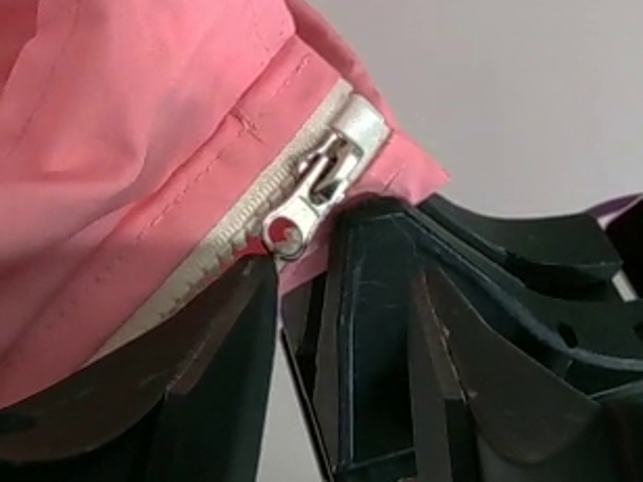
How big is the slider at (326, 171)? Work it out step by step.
True size ≈ 3.0 cm
Edge pixels: (270, 249), (372, 110)
Size in the image = sqrt((372 - 270)^2 + (249 - 110)^2) = 172 px
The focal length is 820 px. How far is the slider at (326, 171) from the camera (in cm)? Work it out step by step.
Depth = focal length * true size / size in the image = 820 * 3.0 / 172 = 14.3 cm
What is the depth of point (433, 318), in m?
0.111
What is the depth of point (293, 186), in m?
0.139
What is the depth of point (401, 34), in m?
0.701
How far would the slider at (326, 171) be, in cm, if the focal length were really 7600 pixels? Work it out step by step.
Depth = focal length * true size / size in the image = 7600 * 3.0 / 172 = 132.6 cm
